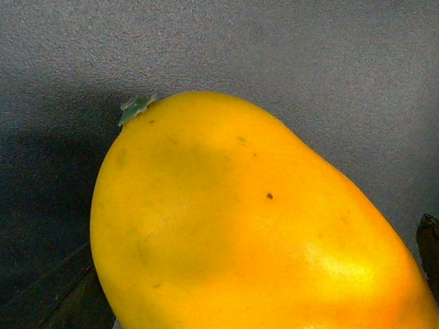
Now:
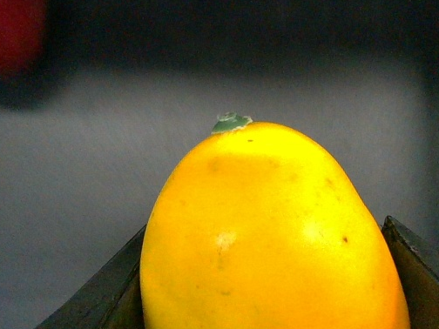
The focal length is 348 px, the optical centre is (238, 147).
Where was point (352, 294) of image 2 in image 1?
moved
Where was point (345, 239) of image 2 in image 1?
moved
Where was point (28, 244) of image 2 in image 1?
out of view
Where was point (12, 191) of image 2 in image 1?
out of view
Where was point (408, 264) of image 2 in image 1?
on the gripper
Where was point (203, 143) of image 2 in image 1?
moved
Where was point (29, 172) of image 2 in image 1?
out of view
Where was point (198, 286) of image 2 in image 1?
moved
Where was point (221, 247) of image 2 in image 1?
moved
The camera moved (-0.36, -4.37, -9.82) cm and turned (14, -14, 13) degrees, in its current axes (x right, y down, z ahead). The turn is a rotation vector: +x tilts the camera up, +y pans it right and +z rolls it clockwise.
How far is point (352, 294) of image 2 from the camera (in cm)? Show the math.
In image 1: it moved, so can't triangulate
Estimated depth ≈ 6.6 cm
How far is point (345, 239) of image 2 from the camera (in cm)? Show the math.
In image 1: it moved, so can't triangulate
Estimated depth ≈ 7.0 cm
